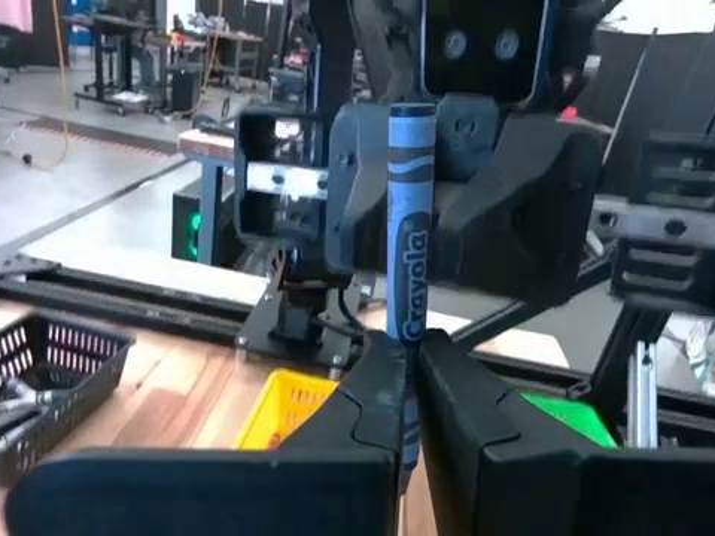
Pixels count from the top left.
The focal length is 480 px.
i need the depth for the spot at pixel <33, 355>
Answer: about 46.7 centimeters
What depth does the camera see the spot at pixel <258, 286> at?
Answer: about 67.9 centimeters
If I drew a straight line from the spot at pixel <550, 91> to the spot at pixel <499, 152>, how long would it be?
Answer: about 5.1 centimeters
How far is the spot at pixel <258, 286> located from the spot at pixel <149, 106>?
Answer: about 548.1 centimeters
Given the spot at pixel <499, 152> and the spot at pixel <471, 448>, return the one farther from the camera.
Answer: the spot at pixel <499, 152>
Tell me: the spot at pixel <188, 498> or the spot at pixel <149, 106>, which is nearer the camera?
Answer: the spot at pixel <188, 498>
